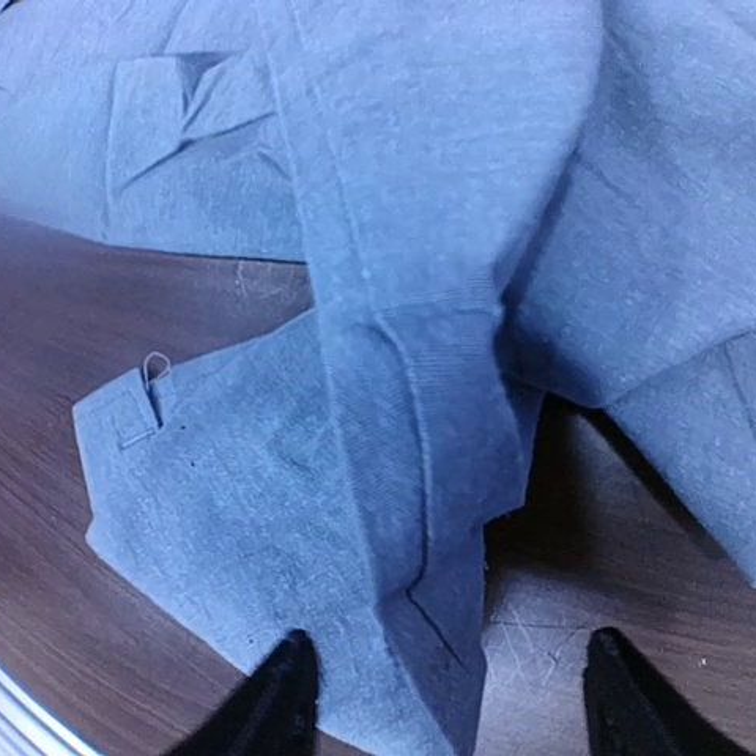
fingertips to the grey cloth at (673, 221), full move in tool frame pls right 52 mm, up 74 mm, forward 57 mm
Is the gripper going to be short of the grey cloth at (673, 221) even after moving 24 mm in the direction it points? yes
